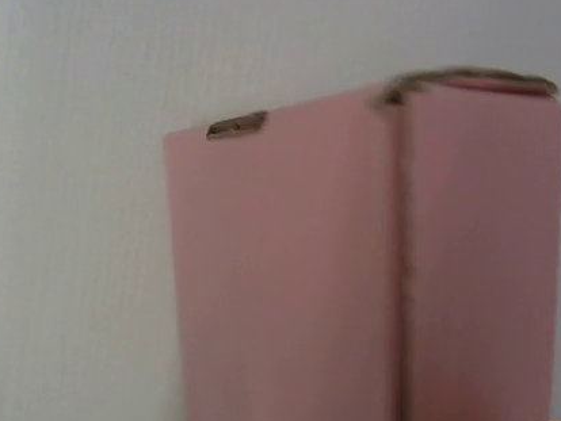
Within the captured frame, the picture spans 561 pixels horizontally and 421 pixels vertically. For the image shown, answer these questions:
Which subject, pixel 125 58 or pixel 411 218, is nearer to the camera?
pixel 411 218

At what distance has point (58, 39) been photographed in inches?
6.53

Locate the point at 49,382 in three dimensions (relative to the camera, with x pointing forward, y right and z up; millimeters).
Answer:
(172, -78, -58)

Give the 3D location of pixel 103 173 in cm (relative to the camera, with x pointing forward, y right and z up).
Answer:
(17.1, -5.7, 1.2)

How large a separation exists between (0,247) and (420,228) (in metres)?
0.137

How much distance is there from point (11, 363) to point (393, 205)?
144mm

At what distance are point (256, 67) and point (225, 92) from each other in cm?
1.3

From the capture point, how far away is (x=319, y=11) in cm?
18.0

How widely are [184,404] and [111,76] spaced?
0.370ft

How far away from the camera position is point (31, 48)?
0.165 metres

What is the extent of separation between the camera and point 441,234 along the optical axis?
9.1 centimetres

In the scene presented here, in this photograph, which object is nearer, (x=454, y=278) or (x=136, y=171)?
(x=454, y=278)

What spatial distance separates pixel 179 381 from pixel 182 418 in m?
0.014

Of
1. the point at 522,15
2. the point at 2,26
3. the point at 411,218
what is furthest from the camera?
the point at 522,15

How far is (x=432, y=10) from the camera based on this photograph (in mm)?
187

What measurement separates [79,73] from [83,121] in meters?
0.015

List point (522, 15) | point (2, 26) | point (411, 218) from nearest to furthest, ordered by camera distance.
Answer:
point (411, 218), point (2, 26), point (522, 15)

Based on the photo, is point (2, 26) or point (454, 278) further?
point (2, 26)

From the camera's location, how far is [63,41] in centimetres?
16.6

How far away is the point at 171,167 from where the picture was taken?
17.1cm

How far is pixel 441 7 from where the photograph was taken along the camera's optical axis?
0.616 ft

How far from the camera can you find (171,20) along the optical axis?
172 mm

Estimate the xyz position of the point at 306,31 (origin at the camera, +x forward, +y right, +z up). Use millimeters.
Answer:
(180, 9, 59)
